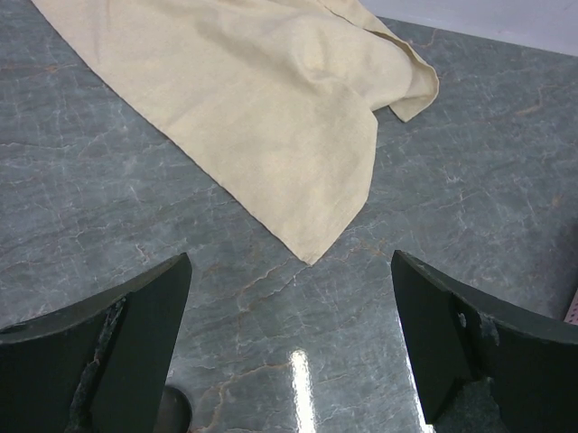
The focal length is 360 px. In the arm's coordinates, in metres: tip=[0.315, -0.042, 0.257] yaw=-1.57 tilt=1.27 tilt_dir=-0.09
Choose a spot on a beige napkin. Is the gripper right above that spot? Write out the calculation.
Beige napkin: at (265, 87)
Going straight down, the gripper lands at: (226, 318)
Offset right in the image ≈ 0.030 m
Offset up in the image ≈ 0.300 m
Image right, in the arm's axes = (cos(yaw), sin(yaw)) = (cos(-1.57), sin(-1.57)) = (0.001, -1.000)
Image up, in the arm's axes = (-sin(yaw), cos(yaw)) = (1.000, 0.001)
Move = offset right × image right + offset up × image up = 0.030 × (0.001, -1.000) + 0.300 × (1.000, 0.001) = (0.300, -0.030) m
New position = tip + move = (0.315, -0.042) + (0.300, -0.030) = (0.615, -0.072) m
Distance to move = √(0.300² + (-0.030)²) = 0.301 m
Lined up (within 0.02 m)? 0.301 ≥ 0.02, so no
